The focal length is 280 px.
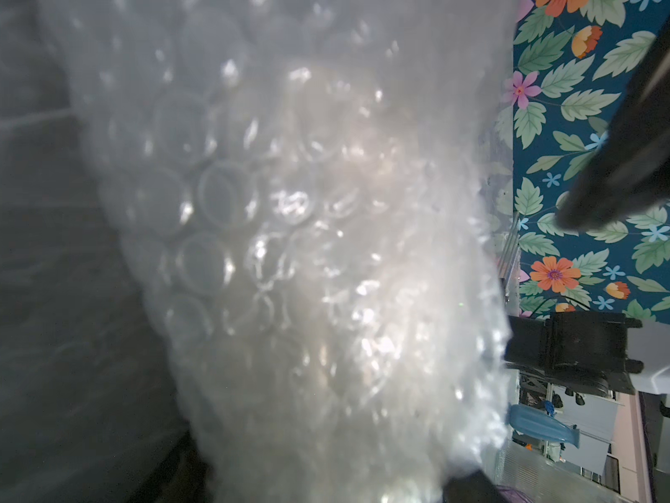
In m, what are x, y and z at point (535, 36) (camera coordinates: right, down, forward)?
(0.330, -0.331, 0.478)

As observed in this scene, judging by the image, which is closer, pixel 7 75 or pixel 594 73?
pixel 7 75

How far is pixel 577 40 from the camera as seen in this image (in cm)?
45.6

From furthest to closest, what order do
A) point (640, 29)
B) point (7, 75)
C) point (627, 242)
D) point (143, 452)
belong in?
point (627, 242), point (640, 29), point (143, 452), point (7, 75)

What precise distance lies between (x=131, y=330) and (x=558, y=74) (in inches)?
26.09

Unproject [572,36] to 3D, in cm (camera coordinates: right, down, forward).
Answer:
(37.2, -31.5, 45.7)

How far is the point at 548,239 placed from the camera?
0.599m

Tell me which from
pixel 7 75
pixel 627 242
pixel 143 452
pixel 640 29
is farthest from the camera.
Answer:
pixel 627 242

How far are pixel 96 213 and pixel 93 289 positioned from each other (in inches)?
0.64

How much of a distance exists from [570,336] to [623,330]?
0.047m

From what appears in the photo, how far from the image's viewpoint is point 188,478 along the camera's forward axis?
0.212 feet

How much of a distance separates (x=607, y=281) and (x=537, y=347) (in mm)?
354

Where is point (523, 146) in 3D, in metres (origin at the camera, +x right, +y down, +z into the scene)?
(0.361, -0.190, 0.555)

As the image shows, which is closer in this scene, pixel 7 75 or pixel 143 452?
pixel 7 75

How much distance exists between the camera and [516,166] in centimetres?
57.4

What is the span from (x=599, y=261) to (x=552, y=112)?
11.35 inches

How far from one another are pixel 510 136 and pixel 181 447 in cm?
64.8

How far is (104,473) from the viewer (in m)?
0.068

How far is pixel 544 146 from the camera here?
21.18 inches

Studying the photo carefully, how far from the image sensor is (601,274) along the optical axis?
578mm

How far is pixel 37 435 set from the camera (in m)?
0.058

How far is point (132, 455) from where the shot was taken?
0.073 meters

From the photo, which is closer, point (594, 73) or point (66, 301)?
point (66, 301)
